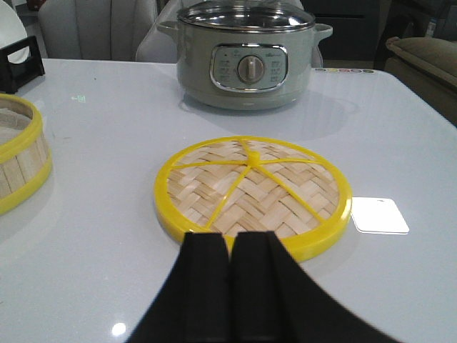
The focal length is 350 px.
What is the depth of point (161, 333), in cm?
7.1
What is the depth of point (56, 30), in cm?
142.6
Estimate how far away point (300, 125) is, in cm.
58.1
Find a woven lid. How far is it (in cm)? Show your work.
Pixel: (227, 186)
Edges: (156, 178), (349, 210)
Apparent span = √((349 - 156)² + (210 - 178)²) = 196 px
True span ≈ 20.9 cm
Depth = focal length × true span / apparent span = 350 × 20.9 / 196 = 37.3 cm
